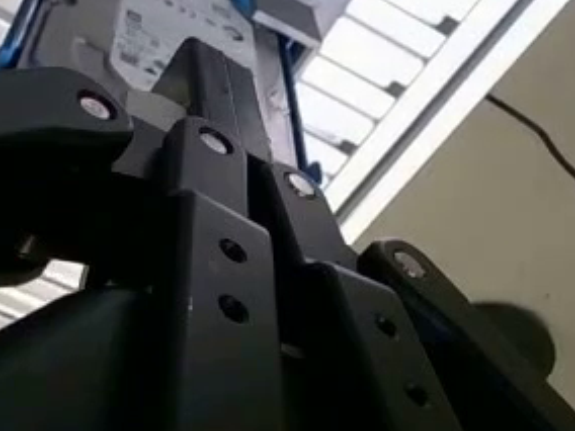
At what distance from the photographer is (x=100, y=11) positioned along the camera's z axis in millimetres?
266

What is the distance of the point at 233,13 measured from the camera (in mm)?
329

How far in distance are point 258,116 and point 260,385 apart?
0.079m

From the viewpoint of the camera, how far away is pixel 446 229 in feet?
4.922

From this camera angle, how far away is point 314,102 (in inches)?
15.77

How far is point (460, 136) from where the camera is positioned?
53.96 inches

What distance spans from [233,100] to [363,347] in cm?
7.0

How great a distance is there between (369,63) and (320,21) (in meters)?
0.039

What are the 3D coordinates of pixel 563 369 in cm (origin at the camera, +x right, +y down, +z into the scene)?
(55.7, 30.7, 178.2)

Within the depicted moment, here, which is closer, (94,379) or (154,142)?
(94,379)

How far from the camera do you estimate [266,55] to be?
0.319 meters

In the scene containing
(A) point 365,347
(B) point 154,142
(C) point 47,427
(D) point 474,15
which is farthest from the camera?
(D) point 474,15

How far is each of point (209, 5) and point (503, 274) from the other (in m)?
1.350

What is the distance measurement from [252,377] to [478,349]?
45 millimetres

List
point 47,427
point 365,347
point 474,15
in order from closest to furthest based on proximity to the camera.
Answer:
point 47,427 → point 365,347 → point 474,15

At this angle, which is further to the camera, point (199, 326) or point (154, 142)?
point (154, 142)

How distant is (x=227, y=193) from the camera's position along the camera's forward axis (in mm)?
112

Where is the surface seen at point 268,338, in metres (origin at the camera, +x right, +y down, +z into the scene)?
(-0.002, 0.012, 0.083)

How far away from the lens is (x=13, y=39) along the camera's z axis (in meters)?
0.226

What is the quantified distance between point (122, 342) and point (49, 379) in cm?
1.1

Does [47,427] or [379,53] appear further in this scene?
[379,53]

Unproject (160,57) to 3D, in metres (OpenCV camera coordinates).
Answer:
(-0.043, -0.054, 0.268)

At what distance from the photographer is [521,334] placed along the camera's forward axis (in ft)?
5.577
